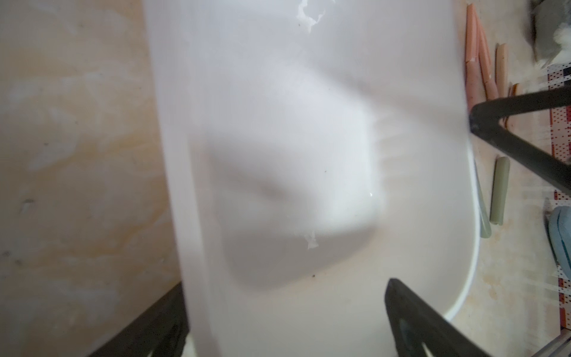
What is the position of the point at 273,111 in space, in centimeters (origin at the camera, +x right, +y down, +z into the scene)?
(-1.0, -4.0, 13.1)

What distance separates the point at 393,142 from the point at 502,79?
33.3cm

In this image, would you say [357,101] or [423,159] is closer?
[423,159]

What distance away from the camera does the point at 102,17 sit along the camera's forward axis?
9.6 centimetres

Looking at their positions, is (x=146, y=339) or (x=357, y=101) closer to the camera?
(x=146, y=339)

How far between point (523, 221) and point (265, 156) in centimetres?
48.0

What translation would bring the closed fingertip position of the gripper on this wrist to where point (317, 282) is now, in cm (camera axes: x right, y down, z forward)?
(2.0, 2.0, 4.6)

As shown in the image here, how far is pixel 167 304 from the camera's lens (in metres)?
0.079

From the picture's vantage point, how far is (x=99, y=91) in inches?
3.71

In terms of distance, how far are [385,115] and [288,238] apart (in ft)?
0.384

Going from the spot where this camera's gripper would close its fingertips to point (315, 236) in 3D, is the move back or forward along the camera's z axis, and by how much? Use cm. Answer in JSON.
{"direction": "forward", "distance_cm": 5.0}

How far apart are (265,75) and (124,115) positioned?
0.263ft

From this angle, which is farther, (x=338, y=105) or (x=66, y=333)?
(x=338, y=105)

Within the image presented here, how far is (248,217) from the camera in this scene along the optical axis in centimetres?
12.3

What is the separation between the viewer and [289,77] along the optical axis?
138 mm

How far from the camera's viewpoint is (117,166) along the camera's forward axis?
9.6cm

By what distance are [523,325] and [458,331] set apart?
449mm

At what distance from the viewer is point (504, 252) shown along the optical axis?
0.983ft

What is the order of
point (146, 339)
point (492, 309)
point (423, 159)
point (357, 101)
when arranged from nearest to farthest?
point (146, 339) < point (423, 159) < point (357, 101) < point (492, 309)

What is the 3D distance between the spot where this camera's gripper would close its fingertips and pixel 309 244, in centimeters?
5.0

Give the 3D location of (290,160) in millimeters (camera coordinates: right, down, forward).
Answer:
(1, -10, 137)

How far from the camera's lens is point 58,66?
0.088m

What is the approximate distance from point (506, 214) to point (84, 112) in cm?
49.3

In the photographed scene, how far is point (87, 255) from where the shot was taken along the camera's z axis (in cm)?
9.0

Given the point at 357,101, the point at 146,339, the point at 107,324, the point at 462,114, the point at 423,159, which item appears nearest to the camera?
the point at 146,339

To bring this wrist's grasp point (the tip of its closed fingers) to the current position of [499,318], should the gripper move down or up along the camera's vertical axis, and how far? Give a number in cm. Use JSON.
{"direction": "down", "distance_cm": 13.6}

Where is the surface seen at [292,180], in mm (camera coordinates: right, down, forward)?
(3, 3, 137)
